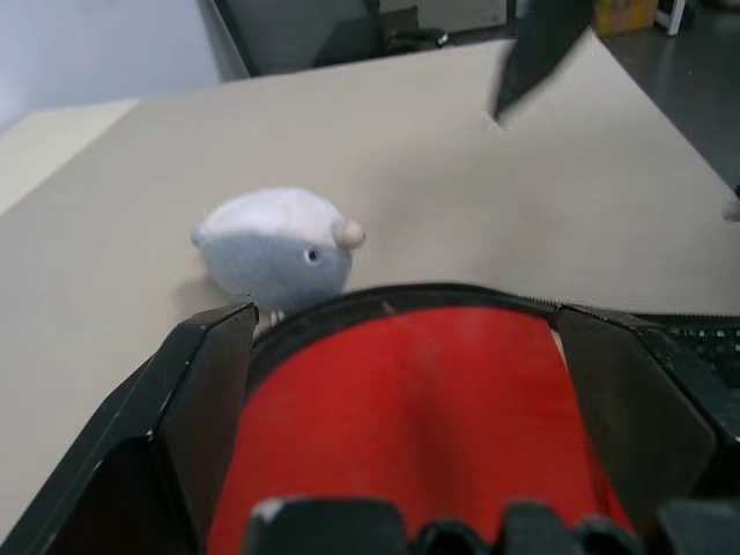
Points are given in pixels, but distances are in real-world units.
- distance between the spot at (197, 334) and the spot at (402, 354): 14.3 cm
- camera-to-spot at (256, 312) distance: 10.6 cm
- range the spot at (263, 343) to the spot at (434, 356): 8.2 cm
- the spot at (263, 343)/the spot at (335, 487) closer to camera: The spot at (335, 487)
